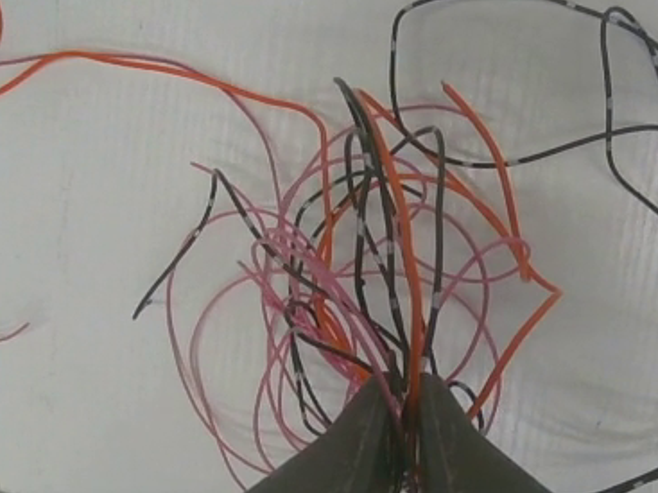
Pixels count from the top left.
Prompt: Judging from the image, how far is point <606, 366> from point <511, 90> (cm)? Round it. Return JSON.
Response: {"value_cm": 9}

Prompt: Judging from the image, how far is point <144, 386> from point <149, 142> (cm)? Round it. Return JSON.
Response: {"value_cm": 9}

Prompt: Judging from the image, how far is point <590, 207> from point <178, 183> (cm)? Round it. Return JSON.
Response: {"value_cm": 14}

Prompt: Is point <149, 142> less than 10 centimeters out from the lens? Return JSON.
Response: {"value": false}

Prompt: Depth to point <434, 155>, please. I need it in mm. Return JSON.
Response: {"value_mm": 228}

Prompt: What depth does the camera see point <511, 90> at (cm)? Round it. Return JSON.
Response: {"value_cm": 22}

